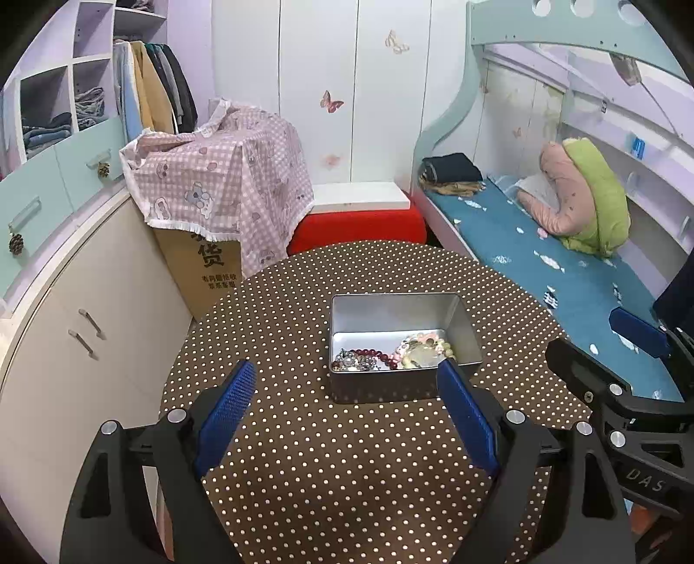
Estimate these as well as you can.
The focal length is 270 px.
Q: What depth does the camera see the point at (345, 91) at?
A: I'd say 117.5 centimetres.
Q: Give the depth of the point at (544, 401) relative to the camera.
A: Looks like 24.8 centimetres.
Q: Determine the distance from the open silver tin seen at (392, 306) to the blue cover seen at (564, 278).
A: I'd say 104.9 centimetres.
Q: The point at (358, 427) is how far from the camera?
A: It's about 24.9 centimetres away.
